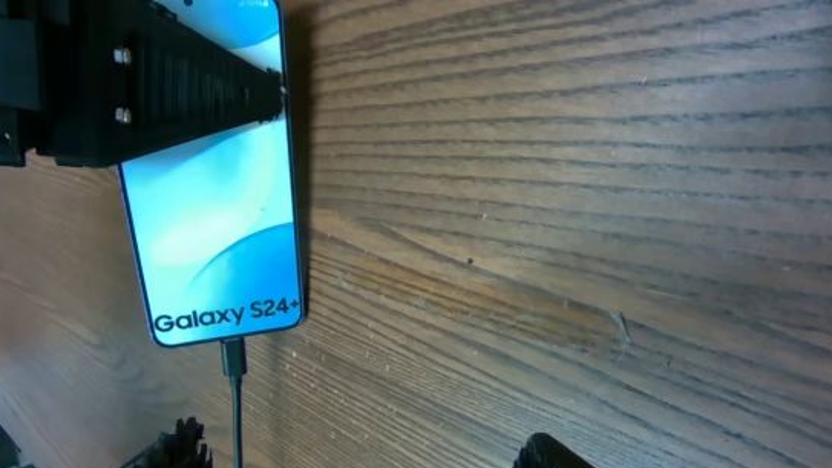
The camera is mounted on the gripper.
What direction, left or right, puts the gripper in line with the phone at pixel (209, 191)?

left

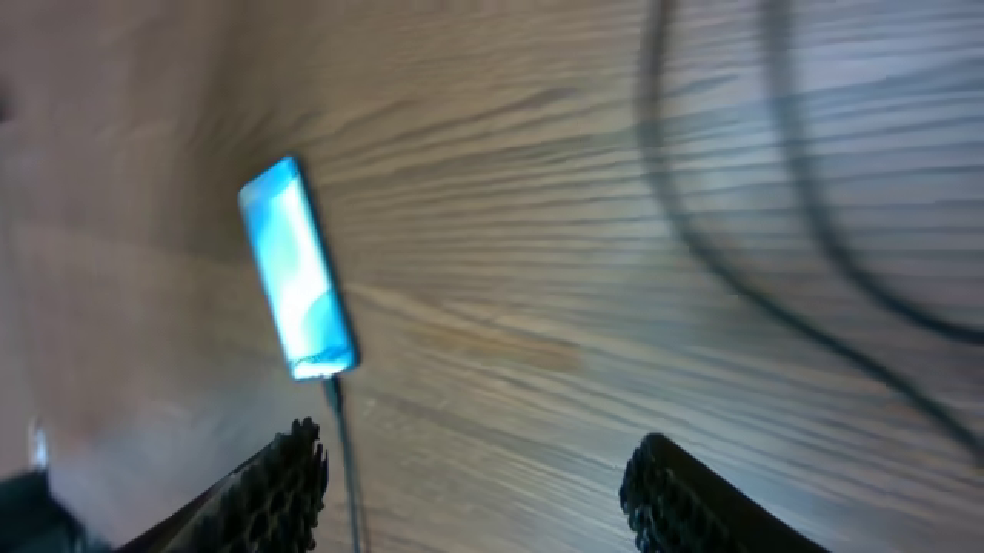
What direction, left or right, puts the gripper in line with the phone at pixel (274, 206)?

left

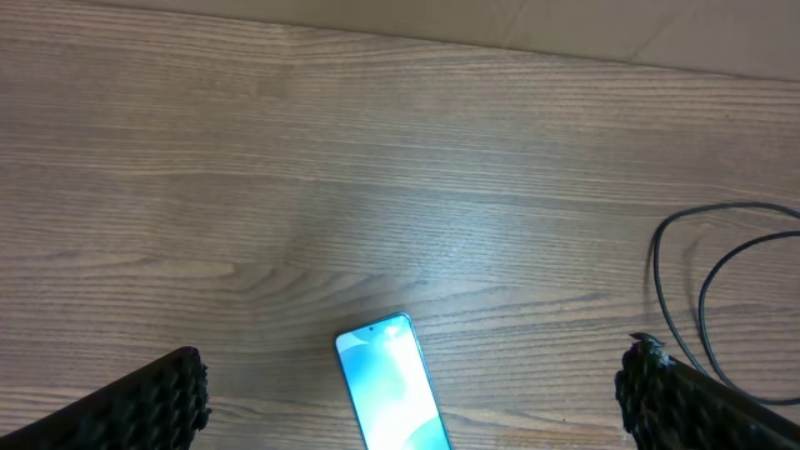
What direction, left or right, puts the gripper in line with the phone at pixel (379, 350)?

left

